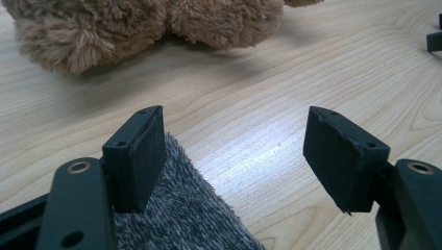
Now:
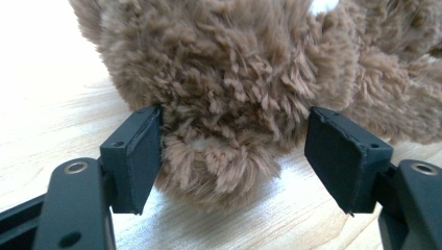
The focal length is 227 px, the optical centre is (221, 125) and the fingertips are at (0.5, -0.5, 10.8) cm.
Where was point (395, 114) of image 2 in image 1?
[211, 21]
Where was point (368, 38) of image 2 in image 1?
out of view
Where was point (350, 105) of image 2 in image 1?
[184, 20]
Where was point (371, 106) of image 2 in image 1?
[195, 18]
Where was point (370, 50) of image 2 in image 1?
out of view
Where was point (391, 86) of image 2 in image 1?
[201, 2]
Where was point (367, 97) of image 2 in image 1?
[190, 11]
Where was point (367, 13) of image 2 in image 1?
out of view
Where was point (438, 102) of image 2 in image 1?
[232, 9]
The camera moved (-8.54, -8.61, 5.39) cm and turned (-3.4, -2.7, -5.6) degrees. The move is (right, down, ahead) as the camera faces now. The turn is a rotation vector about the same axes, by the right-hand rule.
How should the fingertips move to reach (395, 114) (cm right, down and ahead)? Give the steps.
Match in image 1: (211, 21)
Lens distortion: small
Without the rotation = (211, 21) rotated by (3.4, 2.7, 5.6) degrees = (233, 4)
Parallax in x = 233 - 395 = -162 px
Pixels from centre = 233 - 221 = 12 px
Depth = (focal length * move right - pixels from centre * move ahead) / parallax = (227 * (-8.54) - 12 * 5.39) / (-162) = (-1938.58 - 64.68) / (-162) = -2003.26 / (-162) = 12.4 cm
Right of the camera ~ 9.7 cm
Down from the camera ~ -0.6 cm
From the fingertips = (right, down, depth) - fingertips = (9.7, -0.6, 12.4) - (0.5, -0.5, 10.8) = (9.2, -0.1, 1.6) cm
Between the fingers? no
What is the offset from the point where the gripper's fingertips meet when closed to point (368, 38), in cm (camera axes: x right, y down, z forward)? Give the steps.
Match in image 1: out of view, so can't triangulate
Depth ~ 12.2 cm
Right of the camera = (x - centre x) * depth / focal length = (368 - 221) * 12.2 / 227 = 7.9 cm
Down from the camera = (y - centre y) * depth / focal length = (38 - 125) * 12.2 / 227 = -4.7 cm
From the fingertips = (right, down, depth) - fingertips = (7.9, -4.7, 12.2) - (0.5, -0.5, 10.8) = (7.4, -4.2, 1.4) cm
Between the fingers? no
